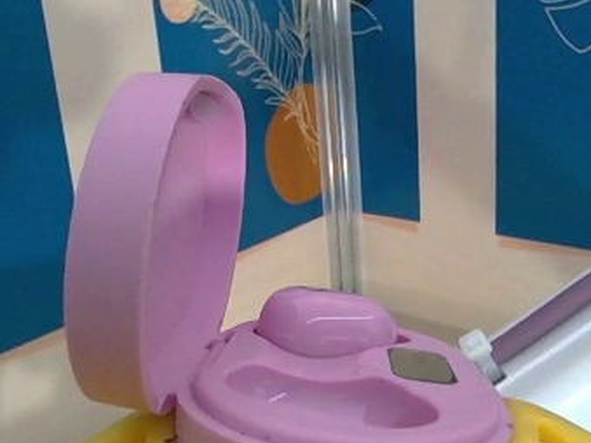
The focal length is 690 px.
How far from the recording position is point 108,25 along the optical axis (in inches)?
27.26

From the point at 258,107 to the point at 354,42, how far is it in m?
0.169

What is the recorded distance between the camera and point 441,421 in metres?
0.070

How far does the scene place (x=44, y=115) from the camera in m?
0.655

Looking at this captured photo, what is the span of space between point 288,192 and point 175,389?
850mm

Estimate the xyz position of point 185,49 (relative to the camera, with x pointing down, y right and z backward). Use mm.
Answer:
(-192, -122, -767)

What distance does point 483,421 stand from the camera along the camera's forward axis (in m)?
0.071

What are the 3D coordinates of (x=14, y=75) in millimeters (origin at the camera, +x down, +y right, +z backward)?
(-132, -254, -629)

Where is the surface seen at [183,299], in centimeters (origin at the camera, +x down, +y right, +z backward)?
(1.1, -1.6, -9.9)

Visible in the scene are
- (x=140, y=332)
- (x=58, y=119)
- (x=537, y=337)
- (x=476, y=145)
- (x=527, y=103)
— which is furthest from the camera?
(x=476, y=145)

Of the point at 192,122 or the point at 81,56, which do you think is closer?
the point at 192,122

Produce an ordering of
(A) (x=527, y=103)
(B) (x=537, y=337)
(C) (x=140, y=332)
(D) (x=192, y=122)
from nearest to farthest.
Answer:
1. (C) (x=140, y=332)
2. (D) (x=192, y=122)
3. (B) (x=537, y=337)
4. (A) (x=527, y=103)

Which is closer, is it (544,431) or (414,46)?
(544,431)

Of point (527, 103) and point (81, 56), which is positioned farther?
point (527, 103)

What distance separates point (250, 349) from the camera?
90 millimetres

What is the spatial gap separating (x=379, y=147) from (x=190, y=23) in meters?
0.313

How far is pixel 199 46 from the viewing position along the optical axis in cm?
78.1

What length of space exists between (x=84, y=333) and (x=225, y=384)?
0.057 ft

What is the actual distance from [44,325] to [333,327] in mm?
649

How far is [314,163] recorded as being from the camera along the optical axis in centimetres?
96.3

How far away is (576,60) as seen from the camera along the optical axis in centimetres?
73.1

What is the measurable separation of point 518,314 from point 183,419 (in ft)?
2.790

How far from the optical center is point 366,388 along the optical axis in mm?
83
